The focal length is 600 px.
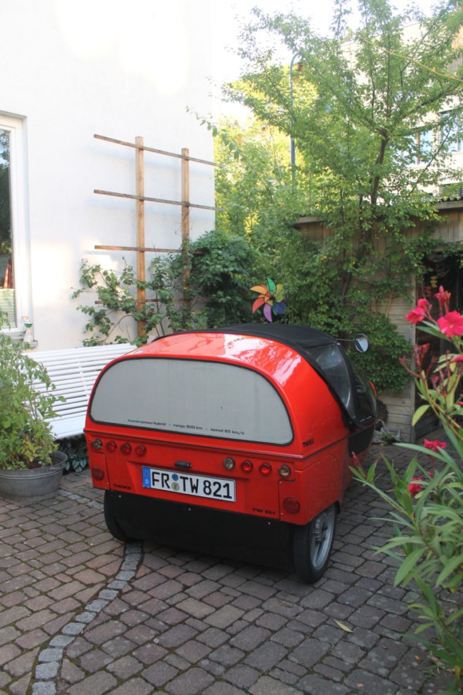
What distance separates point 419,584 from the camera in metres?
2.53

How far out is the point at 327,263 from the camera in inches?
328

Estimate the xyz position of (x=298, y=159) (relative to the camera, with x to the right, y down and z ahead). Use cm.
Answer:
(95, -265, 852)

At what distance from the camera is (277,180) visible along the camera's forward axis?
904 cm

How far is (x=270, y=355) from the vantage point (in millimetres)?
4016

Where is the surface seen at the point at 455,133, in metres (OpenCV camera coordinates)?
(2.75, -2.63, 7.44)

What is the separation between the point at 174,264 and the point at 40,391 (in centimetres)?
330

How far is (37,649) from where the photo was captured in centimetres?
336

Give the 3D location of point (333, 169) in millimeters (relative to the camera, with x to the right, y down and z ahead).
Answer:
(1268, -2204, 7484)

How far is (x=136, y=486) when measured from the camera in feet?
13.9

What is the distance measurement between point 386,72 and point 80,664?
6954 mm

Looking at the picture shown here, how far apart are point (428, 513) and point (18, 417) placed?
4.15 metres

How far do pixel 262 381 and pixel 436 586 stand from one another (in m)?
1.65

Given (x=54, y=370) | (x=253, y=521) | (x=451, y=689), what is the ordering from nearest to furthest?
(x=451, y=689)
(x=253, y=521)
(x=54, y=370)

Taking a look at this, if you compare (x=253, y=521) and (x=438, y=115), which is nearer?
(x=253, y=521)

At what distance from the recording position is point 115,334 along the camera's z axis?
848 centimetres

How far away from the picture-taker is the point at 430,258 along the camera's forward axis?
7984 millimetres

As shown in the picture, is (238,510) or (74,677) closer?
(74,677)

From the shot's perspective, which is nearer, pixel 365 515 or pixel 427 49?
pixel 365 515

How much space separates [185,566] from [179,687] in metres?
1.37

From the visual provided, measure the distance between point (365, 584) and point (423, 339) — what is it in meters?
4.92

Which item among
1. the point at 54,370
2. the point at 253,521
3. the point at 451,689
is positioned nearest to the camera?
the point at 451,689

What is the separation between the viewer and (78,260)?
7.90 metres
